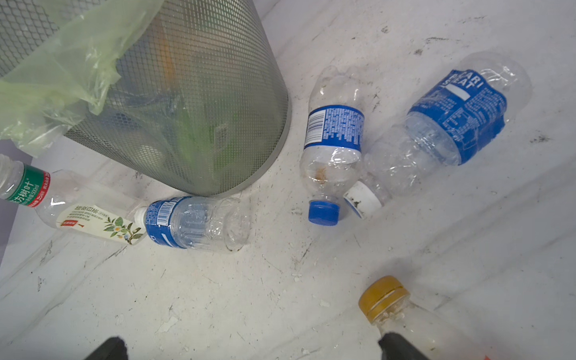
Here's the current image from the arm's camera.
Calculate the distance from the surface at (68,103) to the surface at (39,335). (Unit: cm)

Around 48 centimetres

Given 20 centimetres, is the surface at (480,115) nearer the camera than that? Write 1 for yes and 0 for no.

0

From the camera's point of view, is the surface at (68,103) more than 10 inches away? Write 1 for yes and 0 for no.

0

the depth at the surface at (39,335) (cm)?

Around 39 centimetres

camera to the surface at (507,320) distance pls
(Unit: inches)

Around 9 inches

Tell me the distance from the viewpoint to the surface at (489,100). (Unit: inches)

Around 9 inches

